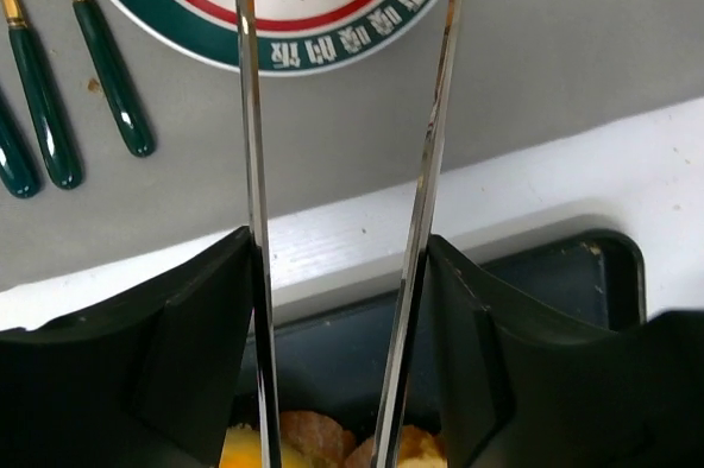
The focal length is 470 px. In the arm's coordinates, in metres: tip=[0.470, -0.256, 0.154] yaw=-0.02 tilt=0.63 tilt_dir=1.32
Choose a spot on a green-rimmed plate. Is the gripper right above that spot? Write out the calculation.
Green-rimmed plate: at (321, 46)
Spot straight below the gripper: (312, 158)
Error right in the image: about 0.005 m
Error up in the image: about 0.061 m
Image right, in the arm's axes = (cos(yaw), sin(yaw)) = (cos(-0.02), sin(-0.02)) = (1.000, -0.020)
Image up, in the arm's axes = (-sin(yaw), cos(yaw)) = (0.020, 1.000)
Move = error right * image right + error up * image up = 0.005 * (1.000, -0.020) + 0.061 * (0.020, 1.000) = (0.006, 0.061) m
Target = tip + move = (0.470, -0.256) + (0.006, 0.061) = (0.476, -0.195) m
Distance to move = sqrt(0.006^2 + 0.061^2) = 0.061 m
Lined up (within 0.02 m)? 0.061 >= 0.02, so no
